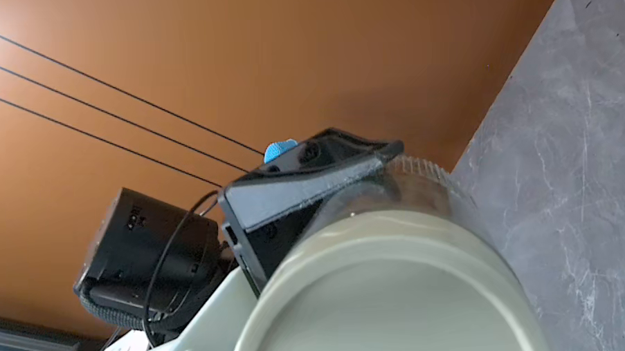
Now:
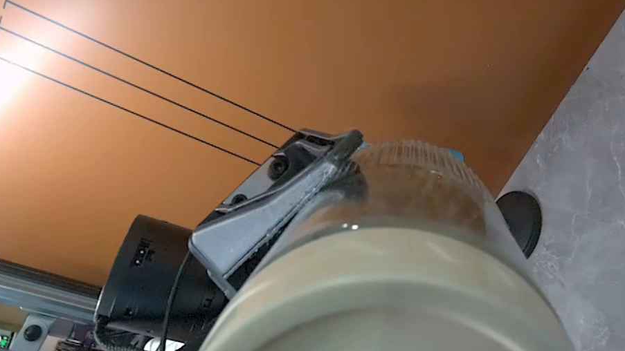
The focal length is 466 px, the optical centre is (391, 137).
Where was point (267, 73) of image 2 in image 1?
[203, 80]
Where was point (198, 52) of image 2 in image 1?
[129, 57]
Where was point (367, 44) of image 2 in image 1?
[305, 52]
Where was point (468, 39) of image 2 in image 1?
[402, 49]
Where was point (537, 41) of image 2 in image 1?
[465, 53]
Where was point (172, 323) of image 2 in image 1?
moved
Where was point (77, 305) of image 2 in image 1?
out of view
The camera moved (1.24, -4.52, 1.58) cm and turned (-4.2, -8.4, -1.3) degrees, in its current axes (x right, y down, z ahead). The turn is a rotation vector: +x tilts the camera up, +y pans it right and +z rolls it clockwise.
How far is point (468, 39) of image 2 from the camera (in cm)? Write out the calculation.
Same point in image 1: (402, 49)
Lens distortion: small
Without the rotation = (402, 49) rotated by (4.2, 8.4, 1.3) degrees = (474, 12)
Shift in y = 12 - 39 = -27 px
Pixels from centre = 12 - 137 = -125 px
Depth = (focal length · move down - pixels from centre · move ahead) / shift = (466 · (-4.52) - (-125) · 1.58) / (-27) = (-2106.32 - (-197.5)) / (-27) = -1908.82 / (-27) = 70.7 cm
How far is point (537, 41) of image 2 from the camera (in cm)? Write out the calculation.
Same point in image 1: (465, 53)
Lens distortion: small, but non-square pixels can throw off triangulation
Estimated depth ≈ 74.2 cm
